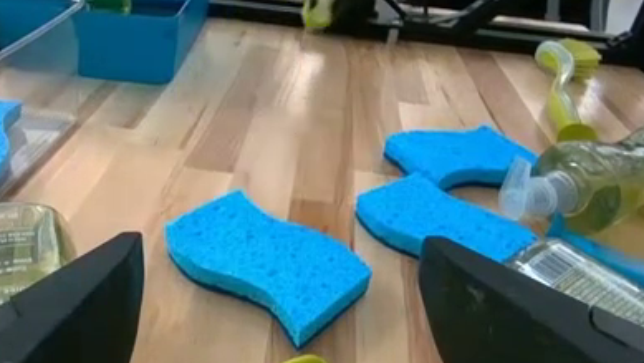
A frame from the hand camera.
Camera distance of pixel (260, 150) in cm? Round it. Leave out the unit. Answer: 43
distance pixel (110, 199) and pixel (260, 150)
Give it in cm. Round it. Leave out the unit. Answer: 13
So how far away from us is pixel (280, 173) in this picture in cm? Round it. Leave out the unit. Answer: 41
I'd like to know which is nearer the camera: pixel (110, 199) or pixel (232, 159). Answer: pixel (110, 199)
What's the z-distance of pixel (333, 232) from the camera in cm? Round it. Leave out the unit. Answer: 35
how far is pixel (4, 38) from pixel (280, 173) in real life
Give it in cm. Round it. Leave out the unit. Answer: 29
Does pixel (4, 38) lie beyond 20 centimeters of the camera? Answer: yes
